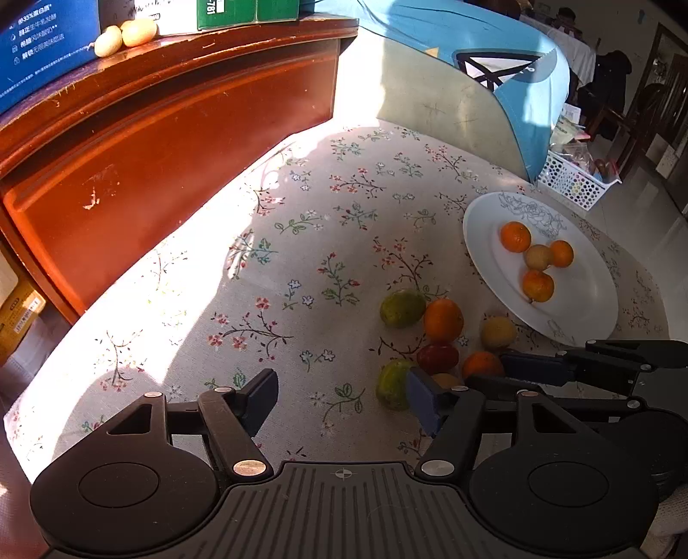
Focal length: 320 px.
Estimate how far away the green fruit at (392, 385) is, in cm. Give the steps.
Physical span ~ 3.1 cm
Opposite edges: (390, 409), (396, 359)
Span in the image = sqrt((396 - 390)**2 + (409 - 359)**2) = 50 px
Distance from the camera = focal length * physical span / span in the image = 320 * 3.1 / 50 = 19.8 cm
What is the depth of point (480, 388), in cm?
17.9
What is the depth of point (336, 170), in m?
0.34
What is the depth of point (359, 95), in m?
0.41
